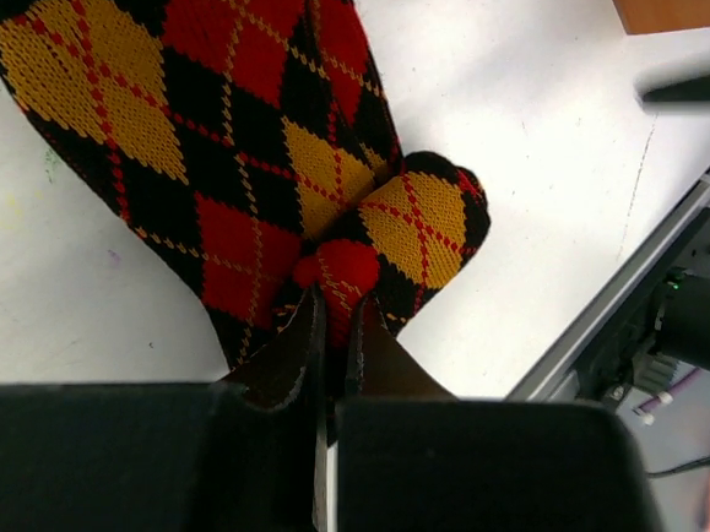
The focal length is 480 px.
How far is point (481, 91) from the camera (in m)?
0.206
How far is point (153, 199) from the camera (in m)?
0.122
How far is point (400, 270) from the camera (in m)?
0.139
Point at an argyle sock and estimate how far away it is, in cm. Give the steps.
Position in the image: (222, 129)
Edge pixels: (100, 196), (362, 25)
Size in the image = sqrt((362 - 100)**2 + (196 - 25)**2) = 313 px
Actual size ~ 8.7 cm
Distance = focal length * actual size / size in the image = 480 * 8.7 / 313 = 13.3 cm
